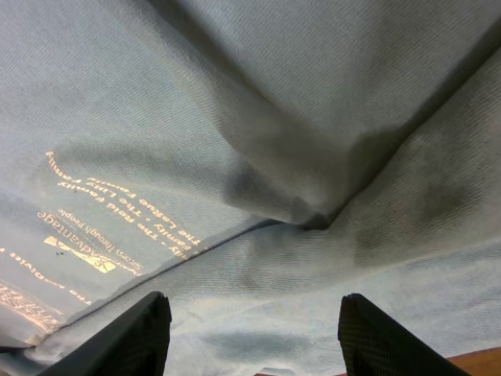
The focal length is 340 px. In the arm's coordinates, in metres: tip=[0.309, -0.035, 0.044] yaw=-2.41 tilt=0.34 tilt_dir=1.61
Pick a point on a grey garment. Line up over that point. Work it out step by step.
Grey garment: pixel (343, 140)
Where the gripper would land: (281, 203)
Error right in the picture ≈ 0.018 m
Error up in the picture ≈ 0.027 m
Picture right, in the arm's axes = (cos(yaw), sin(yaw)) = (cos(-2.41), sin(-2.41)) = (-0.744, -0.668)
Picture up, in the arm's axes = (-sin(yaw), cos(yaw)) = (0.668, -0.744)
Move = error right × picture right + error up × picture up = 0.018 × (-0.744, -0.668) + 0.027 × (0.668, -0.744) = (0.005, -0.032) m
Target = tip + move = (0.309, -0.035) + (0.005, -0.032) = (0.314, -0.067) m
Length of the move = √(0.005² + (-0.032)²) = 0.032 m
Already lined up (within 0.02 m)? 0.032 ≥ 0.02, so no
